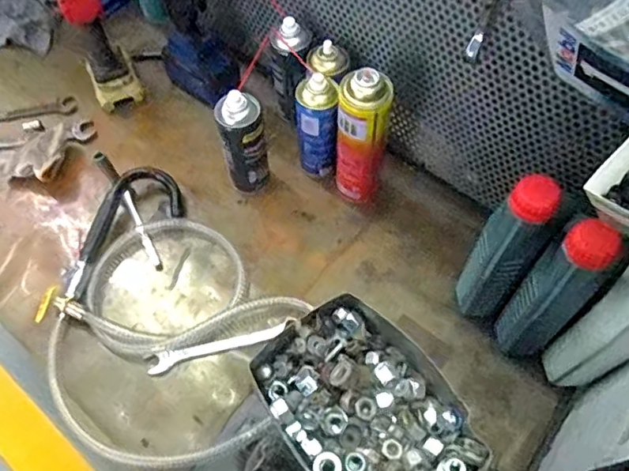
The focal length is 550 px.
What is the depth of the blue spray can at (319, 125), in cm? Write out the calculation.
Opposite edges: (316, 72), (316, 178)
Actual size ~ 15.8 cm
Apparent size = 178 - 72 = 106 px
Distance = focal length * actual size / apparent size = 550 * 15.8 / 106 = 82.0 cm
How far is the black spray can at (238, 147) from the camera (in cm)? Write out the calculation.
Opposite edges: (231, 89), (257, 191)
Actual size ~ 15.3 cm
Apparent size = sqrt((257 - 231)**2 + (191 - 89)**2) = 105 px
Distance = focal length * actual size / apparent size = 550 * 15.3 / 105 = 80.1 cm
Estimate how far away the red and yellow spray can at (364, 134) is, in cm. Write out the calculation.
Opposite edges: (371, 67), (347, 199)
Actual size ~ 18.7 cm
Apparent size = sqrt((371 - 347)**2 + (199 - 67)**2) = 134 px
Distance = focal length * actual size / apparent size = 550 * 18.7 / 134 = 76.8 cm
